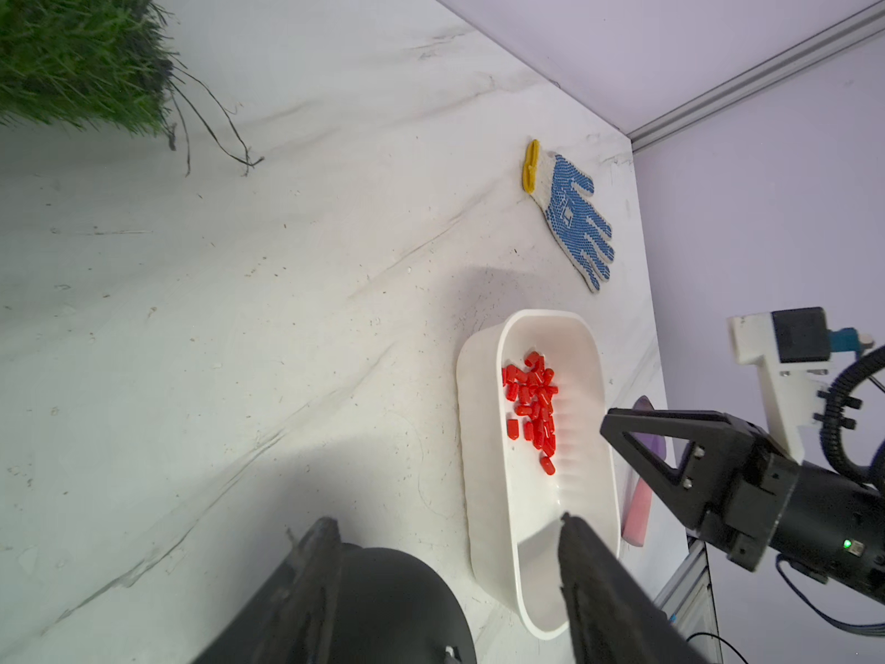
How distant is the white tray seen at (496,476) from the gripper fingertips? Around 20.5 cm
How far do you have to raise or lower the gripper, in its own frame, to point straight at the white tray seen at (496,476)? Down by 13.9 cm
